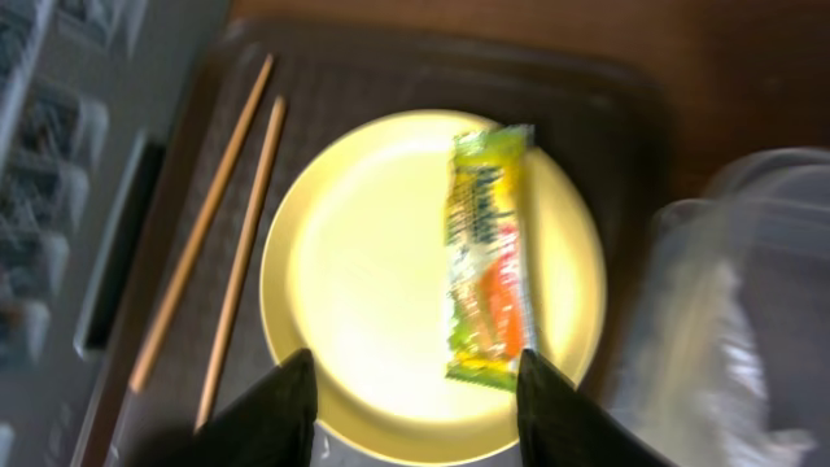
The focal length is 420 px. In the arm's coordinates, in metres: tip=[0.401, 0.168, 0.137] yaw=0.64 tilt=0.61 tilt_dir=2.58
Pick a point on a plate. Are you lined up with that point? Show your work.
Plate: at (353, 278)
Where the gripper would land, going straight down: (473, 332)
Gap right in the image ≈ -0.074 m
Gap up in the image ≈ 0.029 m
Image right, in the arm's axes = (cos(yaw), sin(yaw)) = (cos(0.64), sin(0.64)) = (0.802, 0.597)
Image up, in the arm's axes = (-sin(yaw), cos(yaw)) = (-0.597, 0.802)
Move = gap right × image right + gap up × image up = -0.074 × (0.802, 0.597) + 0.029 × (-0.597, 0.802) = (-0.077, -0.021) m
Goal = tip + move = (0.401, 0.168) + (-0.077, -0.021) = (0.324, 0.147) m
Length of the move = √((-0.077)² + (-0.021)²) = 0.080 m
Lined up (within 0.02 m)? 0.080 ≥ 0.02, so no
